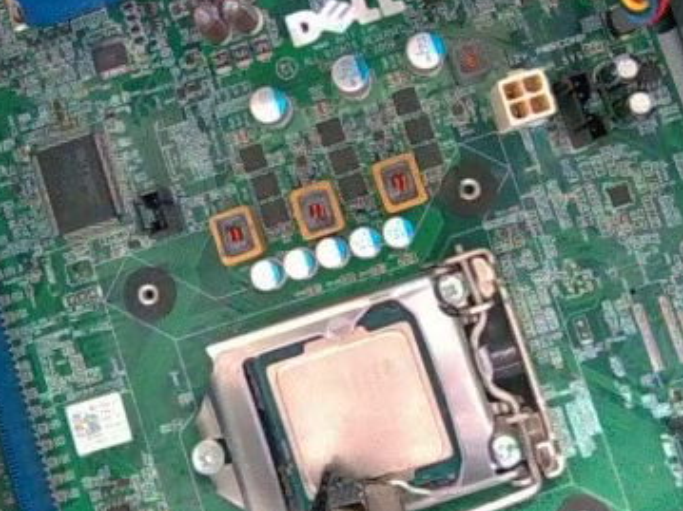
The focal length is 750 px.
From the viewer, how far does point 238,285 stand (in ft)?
0.557

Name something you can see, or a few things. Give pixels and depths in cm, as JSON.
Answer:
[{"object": "metal-framed socket", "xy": [508, 371], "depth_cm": 16.6}, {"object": "cpu", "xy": [356, 399], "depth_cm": 16.3}, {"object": "green motherboard", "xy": [613, 228], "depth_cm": 16.8}]

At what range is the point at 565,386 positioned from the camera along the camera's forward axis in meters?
0.168

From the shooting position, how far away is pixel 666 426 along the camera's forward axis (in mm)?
168

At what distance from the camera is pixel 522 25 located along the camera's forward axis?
167mm

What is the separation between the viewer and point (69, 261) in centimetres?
17.1

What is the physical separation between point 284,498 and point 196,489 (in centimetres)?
2.1

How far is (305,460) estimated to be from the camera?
16.4 centimetres

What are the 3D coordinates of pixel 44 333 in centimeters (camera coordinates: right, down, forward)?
(-6.8, 1.8, 17.1)

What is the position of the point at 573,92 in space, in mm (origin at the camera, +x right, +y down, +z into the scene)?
(49, -35, 159)

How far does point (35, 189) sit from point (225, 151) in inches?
1.80

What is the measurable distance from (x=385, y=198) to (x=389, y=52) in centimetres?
3.4

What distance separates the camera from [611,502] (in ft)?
0.552

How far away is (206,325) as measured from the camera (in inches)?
6.70

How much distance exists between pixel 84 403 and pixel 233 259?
48 millimetres
